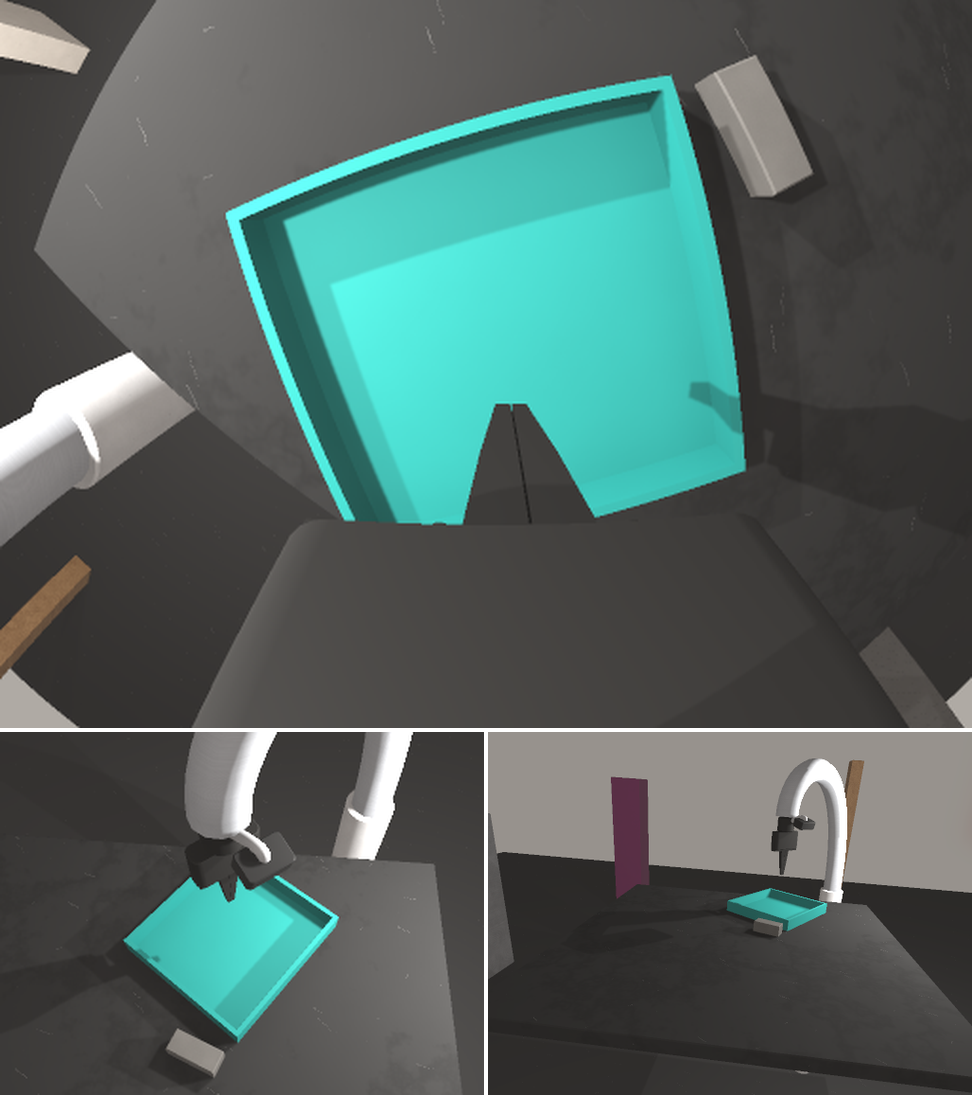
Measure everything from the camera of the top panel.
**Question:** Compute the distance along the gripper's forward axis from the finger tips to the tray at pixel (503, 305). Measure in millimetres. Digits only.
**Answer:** 126

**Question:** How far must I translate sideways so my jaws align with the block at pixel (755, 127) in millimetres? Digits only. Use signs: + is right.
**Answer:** 140

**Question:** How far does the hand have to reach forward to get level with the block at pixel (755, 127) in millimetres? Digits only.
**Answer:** 95

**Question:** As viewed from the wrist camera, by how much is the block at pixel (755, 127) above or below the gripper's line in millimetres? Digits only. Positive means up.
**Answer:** 124

